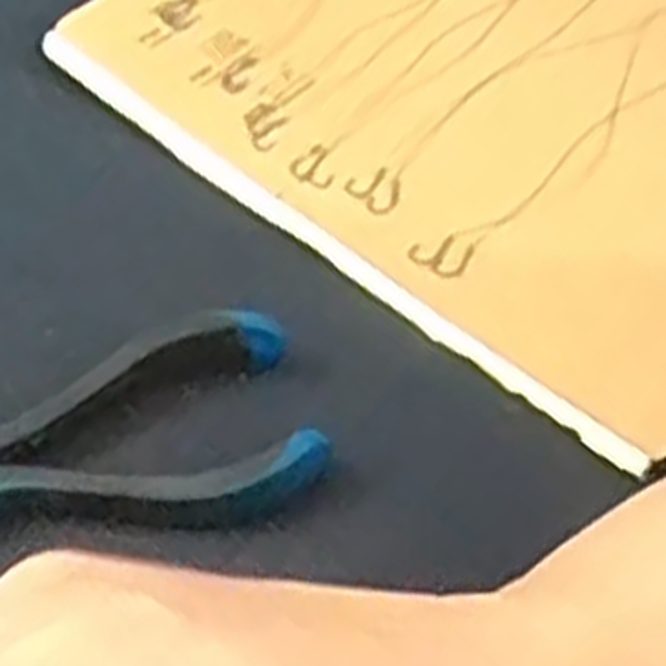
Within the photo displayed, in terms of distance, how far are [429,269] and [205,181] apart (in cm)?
7.4

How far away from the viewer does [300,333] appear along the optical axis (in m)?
0.374

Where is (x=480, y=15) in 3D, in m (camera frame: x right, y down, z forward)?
(0.049, -0.105, 0.454)

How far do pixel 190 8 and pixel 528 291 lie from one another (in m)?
0.154

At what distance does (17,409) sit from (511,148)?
16.2cm

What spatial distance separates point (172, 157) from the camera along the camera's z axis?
1.385ft

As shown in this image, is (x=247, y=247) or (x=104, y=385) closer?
(x=104, y=385)

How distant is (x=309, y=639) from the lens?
0.603 feet

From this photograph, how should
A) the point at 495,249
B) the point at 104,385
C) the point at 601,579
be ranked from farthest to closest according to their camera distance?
the point at 495,249, the point at 104,385, the point at 601,579

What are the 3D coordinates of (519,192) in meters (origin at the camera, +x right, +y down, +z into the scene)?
(0.054, -0.041, 0.401)

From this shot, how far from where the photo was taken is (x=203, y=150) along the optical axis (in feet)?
1.374

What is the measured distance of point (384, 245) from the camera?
1.301 ft

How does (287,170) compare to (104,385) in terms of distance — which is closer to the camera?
(104,385)

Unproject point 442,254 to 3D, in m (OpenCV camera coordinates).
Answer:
(0.031, -0.022, 0.393)

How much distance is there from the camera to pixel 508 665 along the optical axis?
19.1 centimetres

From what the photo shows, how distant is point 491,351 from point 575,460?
0.125 ft

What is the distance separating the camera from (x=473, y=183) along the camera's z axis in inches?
15.93

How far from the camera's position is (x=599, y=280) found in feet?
1.266

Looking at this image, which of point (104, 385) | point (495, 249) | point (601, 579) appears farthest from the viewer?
point (495, 249)

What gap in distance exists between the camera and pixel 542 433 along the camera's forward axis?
0.360 metres

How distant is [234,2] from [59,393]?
0.533 feet

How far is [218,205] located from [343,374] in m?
0.073

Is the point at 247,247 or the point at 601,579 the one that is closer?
the point at 601,579
